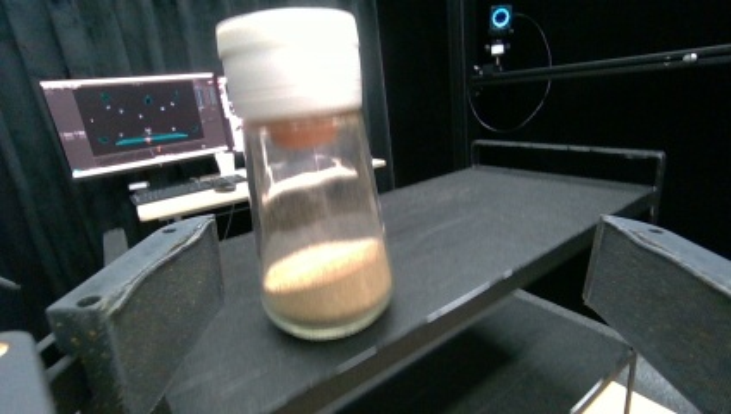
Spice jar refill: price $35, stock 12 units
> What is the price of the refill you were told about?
$35
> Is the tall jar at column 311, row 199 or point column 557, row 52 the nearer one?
the tall jar at column 311, row 199
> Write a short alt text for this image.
A white-capped glass jar of tan powder on a black shelf, seen between a gripper's fingers.
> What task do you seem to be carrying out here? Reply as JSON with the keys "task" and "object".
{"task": "reaching to grasp or having just released", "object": "glass jar with a white lid"}
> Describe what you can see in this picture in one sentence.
A glass jar with a white lid, partly filled with a tan powder, stands on a dark shelf between two gripper fingers, with a computer monitor and keyboard on a desk in the background.
